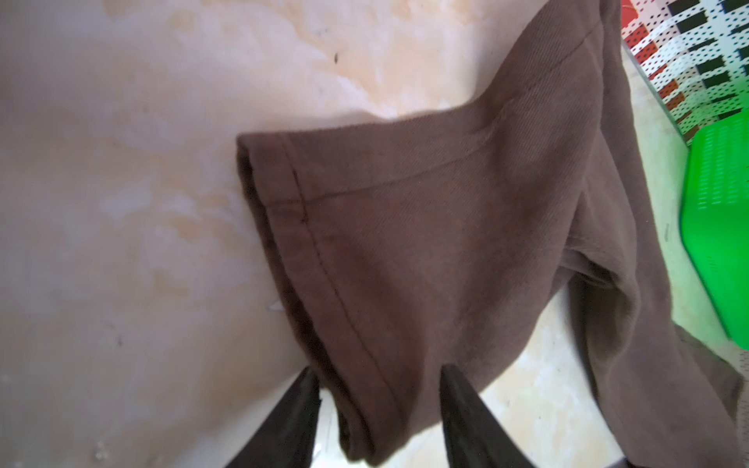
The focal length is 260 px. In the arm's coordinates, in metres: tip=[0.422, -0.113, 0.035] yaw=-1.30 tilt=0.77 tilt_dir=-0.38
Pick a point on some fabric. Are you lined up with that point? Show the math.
Fabric: pixel (430, 221)
Going straight down, the gripper lands at: (353, 360)
Offset right in the image ≈ 0.034 m
Offset up in the image ≈ 0.058 m
Image right, in the arm's axes = (cos(yaw), sin(yaw)) = (cos(-1.30), sin(-1.30)) = (0.267, -0.964)
Image up, in the arm's axes = (-sin(yaw), cos(yaw)) = (0.964, 0.267)
Move = offset right × image right + offset up × image up = 0.034 × (0.267, -0.964) + 0.058 × (0.964, 0.267) = (0.065, -0.017) m
Goal = tip + move = (0.422, -0.113) + (0.065, -0.017) = (0.487, -0.130) m
Length of the move = √(0.065² + (-0.017)²) = 0.067 m
Lined up (within 0.02 m)? 0.067 ≥ 0.02, so no
